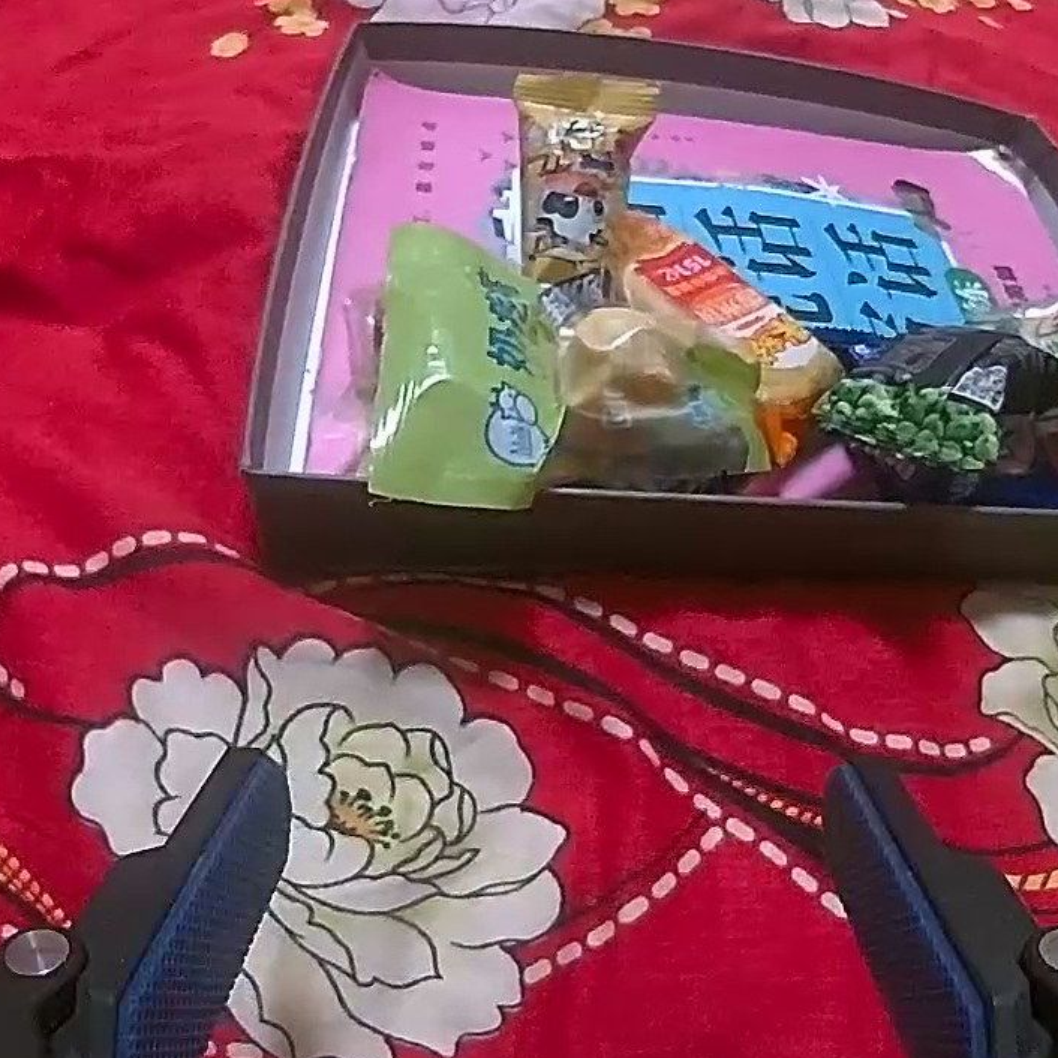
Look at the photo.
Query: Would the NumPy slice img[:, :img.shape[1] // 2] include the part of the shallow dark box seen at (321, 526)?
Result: yes
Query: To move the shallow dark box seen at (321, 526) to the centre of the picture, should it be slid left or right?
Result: right
